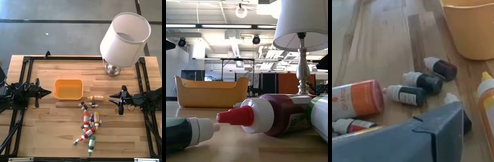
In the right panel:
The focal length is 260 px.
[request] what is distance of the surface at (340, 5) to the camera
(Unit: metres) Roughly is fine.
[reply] 0.57
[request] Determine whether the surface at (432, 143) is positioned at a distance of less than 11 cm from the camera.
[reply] yes
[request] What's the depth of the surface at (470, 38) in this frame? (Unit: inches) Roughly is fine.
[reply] 11
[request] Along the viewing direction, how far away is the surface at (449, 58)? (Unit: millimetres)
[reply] 337
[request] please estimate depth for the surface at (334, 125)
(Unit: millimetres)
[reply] 263
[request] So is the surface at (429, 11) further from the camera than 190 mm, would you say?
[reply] yes
